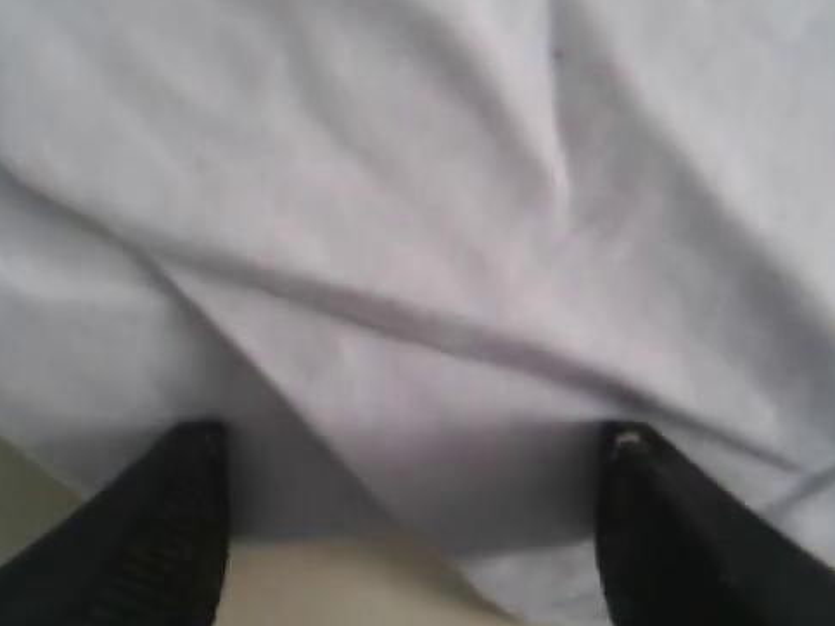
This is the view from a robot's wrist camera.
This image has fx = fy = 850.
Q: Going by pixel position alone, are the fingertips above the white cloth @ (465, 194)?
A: No.
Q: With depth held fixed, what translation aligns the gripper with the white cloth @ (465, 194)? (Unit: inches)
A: About 0.2 inches right and 1.6 inches up.
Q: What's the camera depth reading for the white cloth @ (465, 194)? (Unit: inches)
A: Roughly 4.3 inches from the viewpoint.
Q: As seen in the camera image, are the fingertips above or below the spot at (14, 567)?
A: In the camera image, the fingertips are above the spot at (14, 567).
